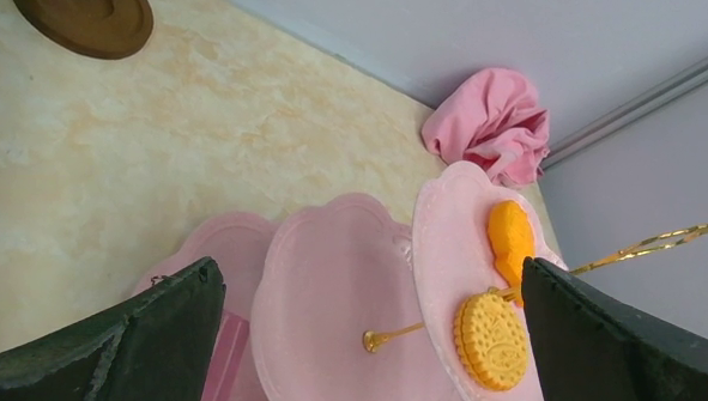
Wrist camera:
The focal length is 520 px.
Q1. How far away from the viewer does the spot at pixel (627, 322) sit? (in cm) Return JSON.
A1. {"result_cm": 9.3}

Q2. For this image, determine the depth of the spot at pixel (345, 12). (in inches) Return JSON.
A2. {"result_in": 25.6}

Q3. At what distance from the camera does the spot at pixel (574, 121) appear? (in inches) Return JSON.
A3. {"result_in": 36.0}

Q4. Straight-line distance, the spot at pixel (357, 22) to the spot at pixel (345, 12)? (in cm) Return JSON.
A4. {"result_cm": 2.2}

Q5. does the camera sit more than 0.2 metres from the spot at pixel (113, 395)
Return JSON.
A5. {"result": false}

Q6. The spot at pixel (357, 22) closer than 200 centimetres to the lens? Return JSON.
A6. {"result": true}

